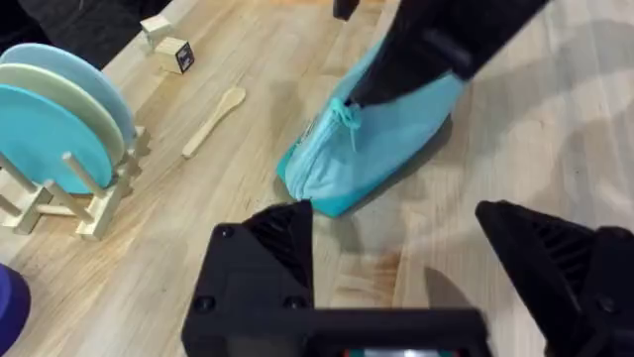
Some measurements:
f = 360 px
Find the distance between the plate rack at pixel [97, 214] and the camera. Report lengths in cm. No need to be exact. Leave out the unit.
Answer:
32
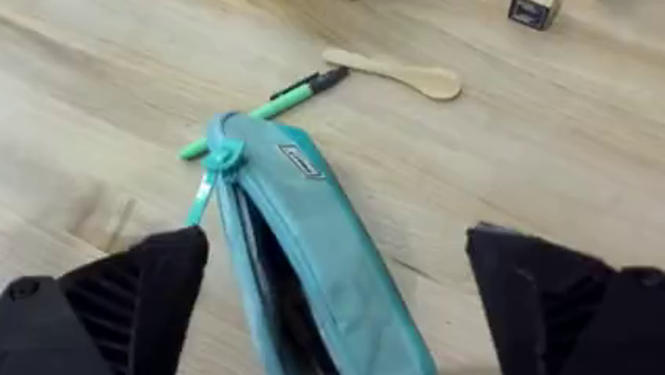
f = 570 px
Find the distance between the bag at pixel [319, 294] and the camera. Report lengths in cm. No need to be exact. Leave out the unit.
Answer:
31
